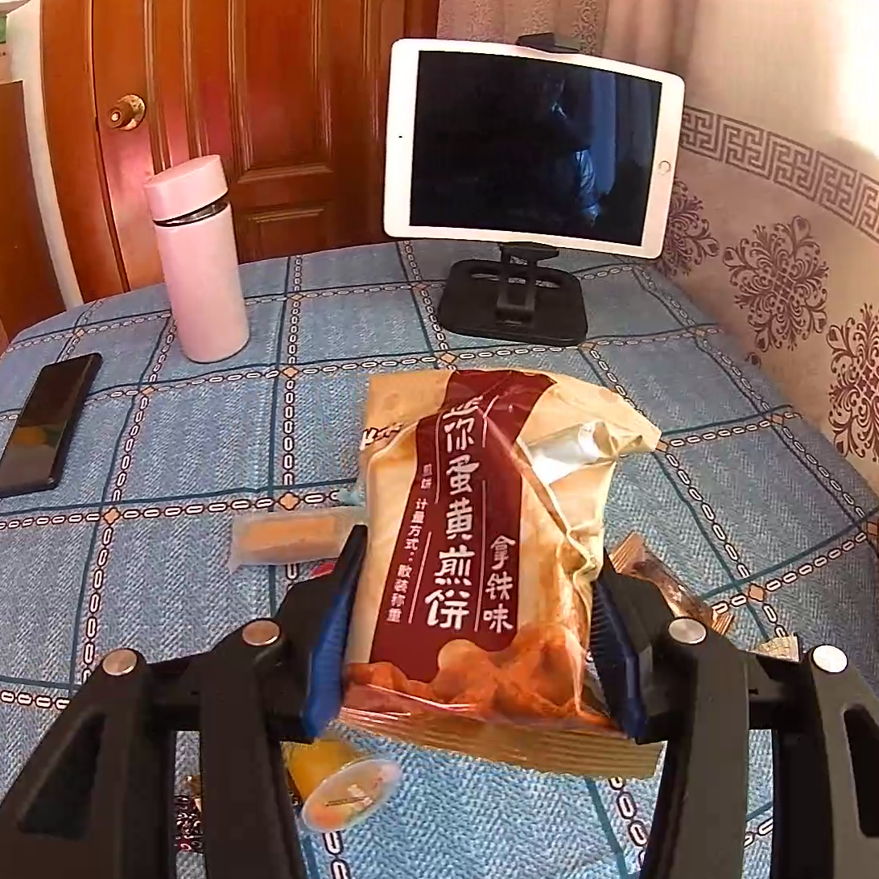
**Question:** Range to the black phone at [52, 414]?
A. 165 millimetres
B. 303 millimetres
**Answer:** B

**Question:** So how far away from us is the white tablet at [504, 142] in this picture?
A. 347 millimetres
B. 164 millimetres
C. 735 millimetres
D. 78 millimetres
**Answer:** A

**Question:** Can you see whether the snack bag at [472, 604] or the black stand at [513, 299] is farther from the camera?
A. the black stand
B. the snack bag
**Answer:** A

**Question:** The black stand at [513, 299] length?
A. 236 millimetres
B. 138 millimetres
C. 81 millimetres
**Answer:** B

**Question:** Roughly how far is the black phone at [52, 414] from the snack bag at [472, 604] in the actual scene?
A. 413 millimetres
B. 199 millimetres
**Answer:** A

